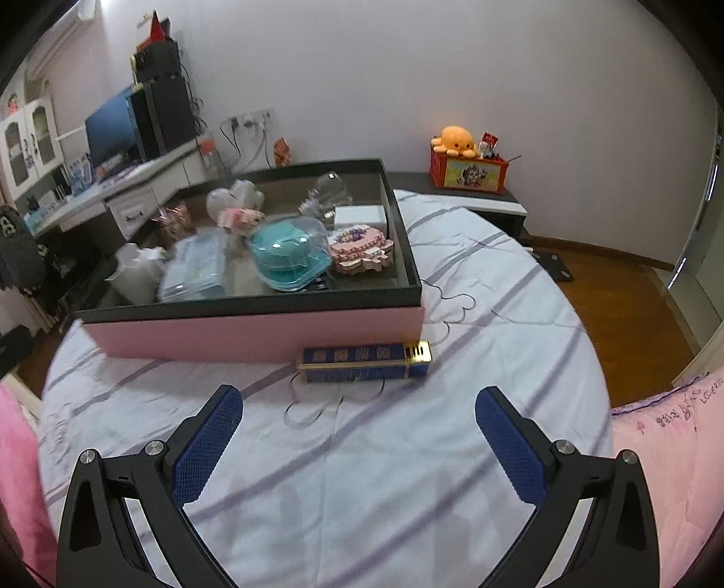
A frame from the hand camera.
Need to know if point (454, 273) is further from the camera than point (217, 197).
no
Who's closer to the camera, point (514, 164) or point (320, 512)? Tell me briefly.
Pretty sure it's point (320, 512).
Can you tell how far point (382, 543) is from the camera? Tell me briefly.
I'd say 3.9 in.
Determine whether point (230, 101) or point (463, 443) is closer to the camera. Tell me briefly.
Point (463, 443) is the nearer one.
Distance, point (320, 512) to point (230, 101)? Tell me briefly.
Best guess: 60.0 in.
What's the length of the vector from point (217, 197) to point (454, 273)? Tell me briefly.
They're about 10.8 in apart.
